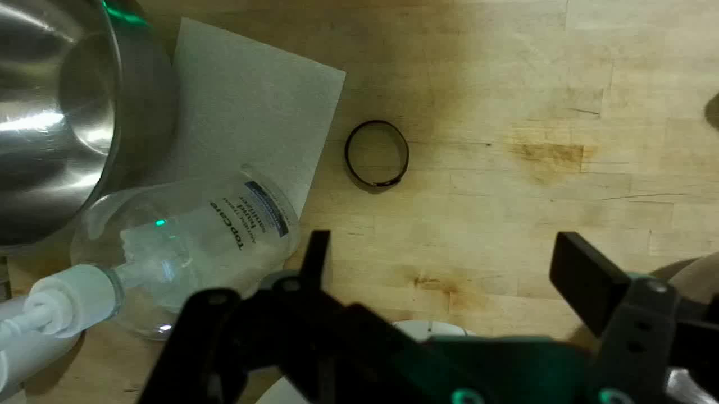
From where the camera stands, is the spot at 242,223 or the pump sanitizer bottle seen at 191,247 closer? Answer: The pump sanitizer bottle seen at 191,247
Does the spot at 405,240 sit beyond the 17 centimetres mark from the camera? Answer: Yes
